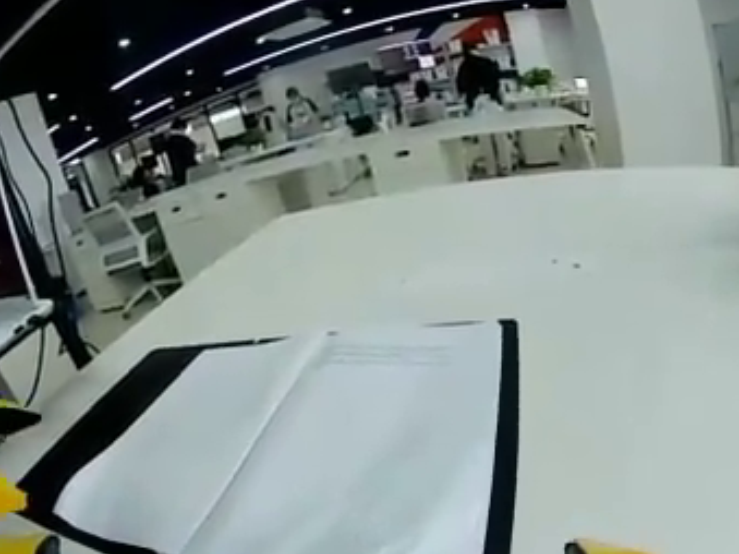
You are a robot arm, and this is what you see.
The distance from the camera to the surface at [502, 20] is 235.8 in.
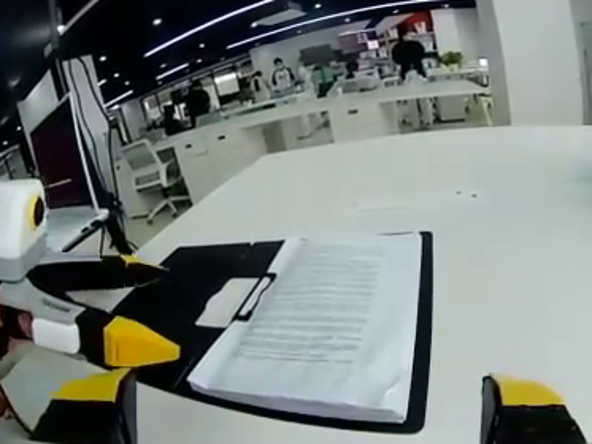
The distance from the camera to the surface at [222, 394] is 11.3 in.
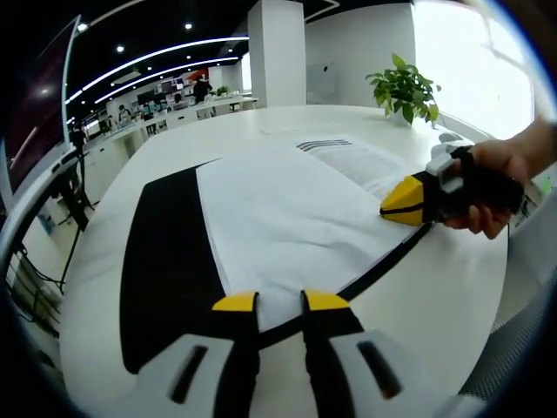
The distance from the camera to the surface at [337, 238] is 6.2 in.
